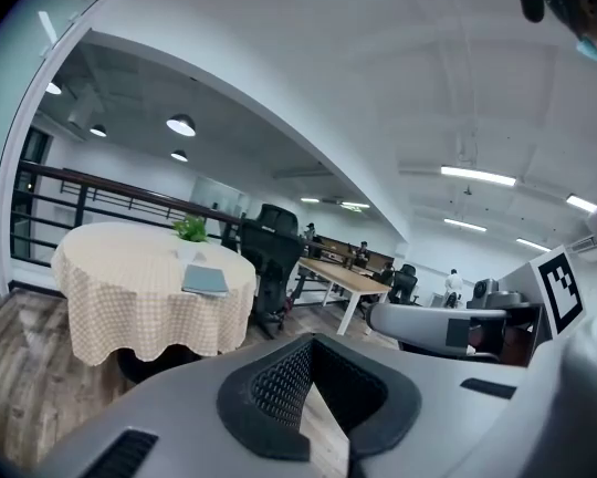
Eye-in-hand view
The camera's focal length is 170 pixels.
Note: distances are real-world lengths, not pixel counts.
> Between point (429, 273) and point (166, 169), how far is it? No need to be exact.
The 3D distance between point (166, 169) and point (429, 273) comes to 8.9m.
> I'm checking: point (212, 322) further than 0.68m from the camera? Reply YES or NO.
NO
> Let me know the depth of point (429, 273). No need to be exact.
The depth of point (429, 273) is 4.2m.
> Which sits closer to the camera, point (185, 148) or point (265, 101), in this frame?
Comparing point (185, 148) and point (265, 101), the smaller distance from the camera belongs to point (265, 101).
